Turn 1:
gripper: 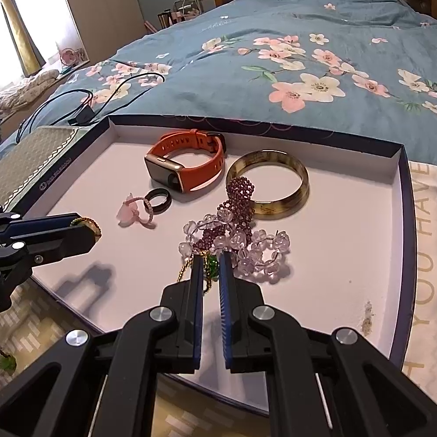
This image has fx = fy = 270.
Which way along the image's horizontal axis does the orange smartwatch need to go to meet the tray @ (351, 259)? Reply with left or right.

right

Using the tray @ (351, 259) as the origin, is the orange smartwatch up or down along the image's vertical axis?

up

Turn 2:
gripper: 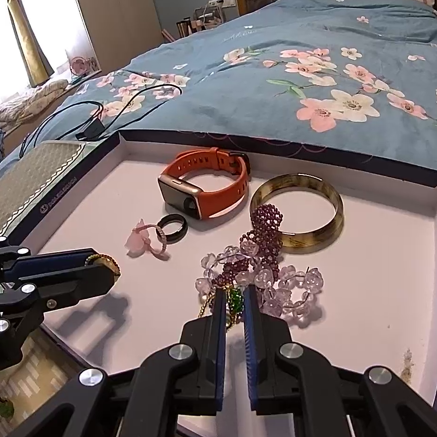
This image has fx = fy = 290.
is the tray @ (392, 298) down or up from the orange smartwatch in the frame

down

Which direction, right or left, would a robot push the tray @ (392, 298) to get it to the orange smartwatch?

left

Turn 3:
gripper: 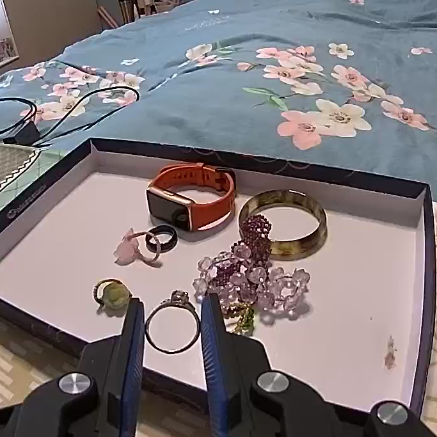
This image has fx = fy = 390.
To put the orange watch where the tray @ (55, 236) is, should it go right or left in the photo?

left

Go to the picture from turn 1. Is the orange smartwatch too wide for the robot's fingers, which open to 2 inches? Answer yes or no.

yes

